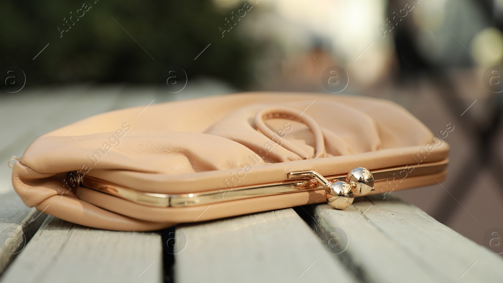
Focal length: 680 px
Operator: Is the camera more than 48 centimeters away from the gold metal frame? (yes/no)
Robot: No
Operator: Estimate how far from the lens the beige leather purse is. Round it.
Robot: Around 38 centimeters
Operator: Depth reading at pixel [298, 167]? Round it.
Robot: Around 38 centimeters
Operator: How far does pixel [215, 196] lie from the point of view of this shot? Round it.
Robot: Around 36 centimeters
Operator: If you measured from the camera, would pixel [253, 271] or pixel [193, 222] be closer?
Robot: Pixel [253, 271]
